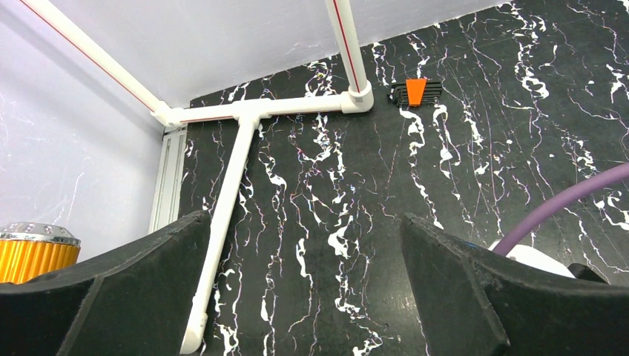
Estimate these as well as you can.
In camera coordinates, the surface at (38, 27) has a depth of 45.2 centimeters.
Of the surface at (310, 328) and the surface at (228, 268), the lower depth value goes to the surface at (310, 328).
The direct distance between the surface at (476, 147) and the surface at (38, 27) works out to 63.6 centimeters.
Relative to the camera, the surface at (432, 116) is deeper than the surface at (486, 196) by 7.2 centimeters.
The range from the camera to the surface at (476, 147) is 42.6 centimeters.
Relative to the camera, the surface at (603, 129) sits at a depth of 38.8 centimeters.
Measured in 3D, the distance from the surface at (486, 196) to the surface at (603, 129) is 16.3 centimeters.
